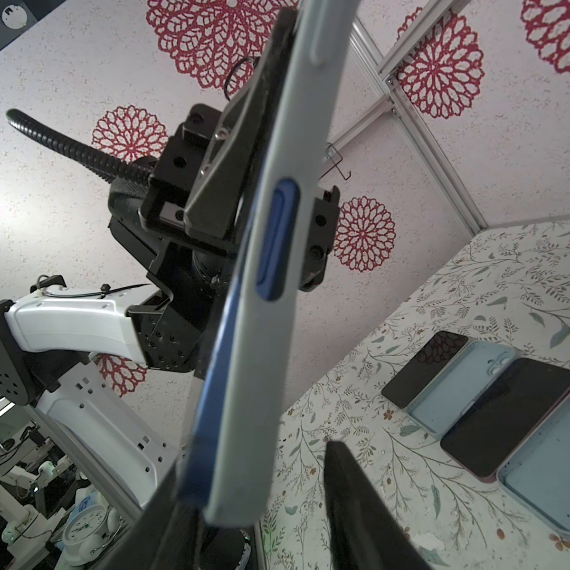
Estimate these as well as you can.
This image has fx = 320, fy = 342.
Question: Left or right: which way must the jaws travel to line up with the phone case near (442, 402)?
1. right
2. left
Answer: 1. right

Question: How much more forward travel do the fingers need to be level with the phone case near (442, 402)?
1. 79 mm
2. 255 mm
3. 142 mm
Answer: 2. 255 mm

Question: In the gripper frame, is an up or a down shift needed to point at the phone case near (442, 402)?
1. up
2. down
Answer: 2. down

